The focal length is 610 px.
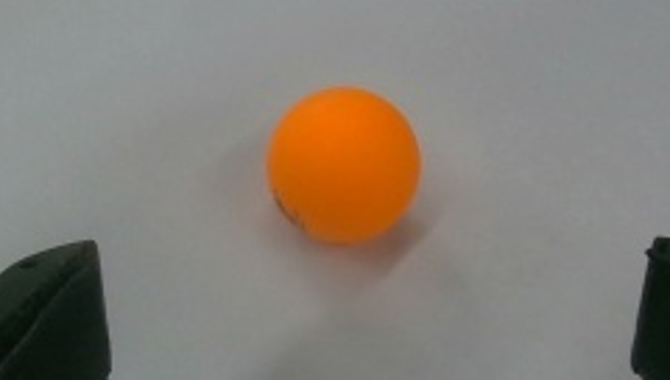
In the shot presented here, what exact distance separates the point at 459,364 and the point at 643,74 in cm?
13.8

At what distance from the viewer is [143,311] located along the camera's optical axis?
15.2 centimetres

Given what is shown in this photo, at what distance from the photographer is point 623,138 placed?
205 millimetres

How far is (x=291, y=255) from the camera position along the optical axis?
16.6 centimetres

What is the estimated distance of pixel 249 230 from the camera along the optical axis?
0.557 feet

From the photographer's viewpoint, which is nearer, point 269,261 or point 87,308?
point 87,308

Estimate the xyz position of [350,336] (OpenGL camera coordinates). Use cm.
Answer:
(0.4, -3.7, -15.3)

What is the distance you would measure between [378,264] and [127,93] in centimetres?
10.0

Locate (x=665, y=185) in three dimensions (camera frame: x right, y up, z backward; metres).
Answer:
(0.103, 0.001, -0.193)

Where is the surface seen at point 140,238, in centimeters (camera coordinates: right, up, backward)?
(-5.4, -1.4, -16.5)

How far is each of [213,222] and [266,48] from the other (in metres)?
0.075

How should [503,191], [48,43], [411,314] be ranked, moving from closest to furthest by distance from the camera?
[411,314] < [503,191] < [48,43]

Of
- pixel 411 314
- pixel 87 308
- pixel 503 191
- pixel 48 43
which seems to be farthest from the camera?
pixel 48 43

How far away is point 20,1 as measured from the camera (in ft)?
0.723

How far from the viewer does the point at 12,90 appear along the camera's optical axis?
0.636 feet

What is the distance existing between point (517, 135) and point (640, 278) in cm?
5.8

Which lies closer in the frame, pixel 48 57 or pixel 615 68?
pixel 48 57

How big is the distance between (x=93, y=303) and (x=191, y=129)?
0.117 m

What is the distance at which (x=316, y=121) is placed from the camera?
0.146 meters

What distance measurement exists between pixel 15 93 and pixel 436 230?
5.53 inches

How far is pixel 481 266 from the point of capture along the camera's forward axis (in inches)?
6.66

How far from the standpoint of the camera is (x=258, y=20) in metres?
0.225

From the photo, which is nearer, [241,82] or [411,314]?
[411,314]
